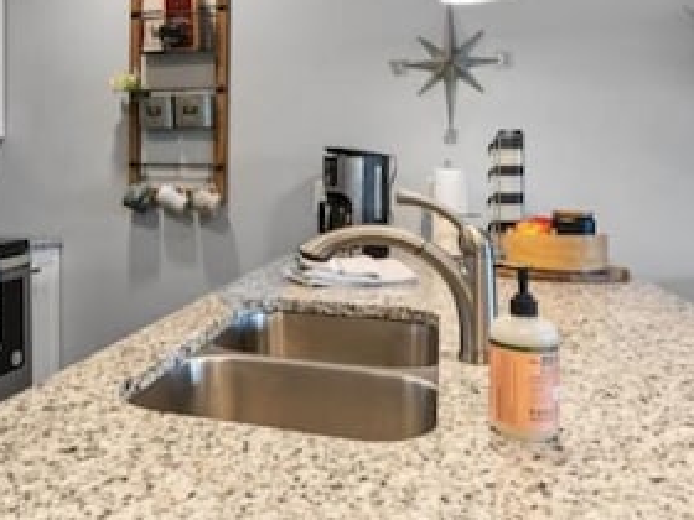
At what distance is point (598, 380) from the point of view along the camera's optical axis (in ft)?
3.31

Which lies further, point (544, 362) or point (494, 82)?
point (494, 82)

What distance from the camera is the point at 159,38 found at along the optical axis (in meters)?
2.32

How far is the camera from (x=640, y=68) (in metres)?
2.25

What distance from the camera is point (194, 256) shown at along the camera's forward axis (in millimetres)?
2491

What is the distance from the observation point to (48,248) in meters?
2.44

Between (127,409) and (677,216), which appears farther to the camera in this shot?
(677,216)

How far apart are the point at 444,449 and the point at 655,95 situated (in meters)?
1.88

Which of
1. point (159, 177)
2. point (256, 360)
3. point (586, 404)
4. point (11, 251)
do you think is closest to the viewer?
point (586, 404)

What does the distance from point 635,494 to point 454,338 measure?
0.58 metres

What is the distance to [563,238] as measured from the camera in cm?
192

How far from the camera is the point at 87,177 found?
249cm

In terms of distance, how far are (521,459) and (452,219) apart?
470 millimetres

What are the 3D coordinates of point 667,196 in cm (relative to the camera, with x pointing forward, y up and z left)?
(229, 22, -94)

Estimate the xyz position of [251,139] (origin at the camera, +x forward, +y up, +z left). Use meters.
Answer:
(2.41, 0.47, 0.38)

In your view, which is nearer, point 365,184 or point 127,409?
point 127,409

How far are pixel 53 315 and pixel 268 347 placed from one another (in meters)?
1.46

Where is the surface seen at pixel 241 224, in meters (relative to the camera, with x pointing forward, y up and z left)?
(2.45, 0.14, 0.42)

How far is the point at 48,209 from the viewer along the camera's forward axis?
8.29ft

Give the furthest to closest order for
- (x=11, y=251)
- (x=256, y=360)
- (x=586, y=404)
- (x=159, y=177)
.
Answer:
(x=159, y=177), (x=11, y=251), (x=256, y=360), (x=586, y=404)

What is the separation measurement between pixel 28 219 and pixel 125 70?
0.78m

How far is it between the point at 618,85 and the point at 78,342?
218 centimetres

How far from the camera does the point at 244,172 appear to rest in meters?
2.43
